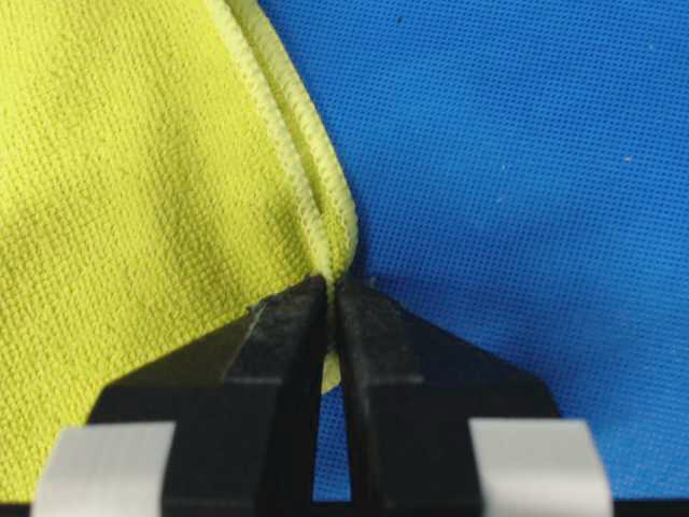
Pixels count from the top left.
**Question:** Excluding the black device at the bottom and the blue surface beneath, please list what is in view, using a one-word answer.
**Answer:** Cloth

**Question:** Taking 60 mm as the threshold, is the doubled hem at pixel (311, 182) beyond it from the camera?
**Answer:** yes

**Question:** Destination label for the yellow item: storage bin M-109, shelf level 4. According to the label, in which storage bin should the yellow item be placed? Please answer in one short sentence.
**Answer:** The yellow item should be placed in storage bin M-109.

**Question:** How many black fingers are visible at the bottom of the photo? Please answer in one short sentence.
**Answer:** There are two black fingers visible.

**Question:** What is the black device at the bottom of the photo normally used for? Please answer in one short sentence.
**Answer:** It is normally used for gripping and holding objects.

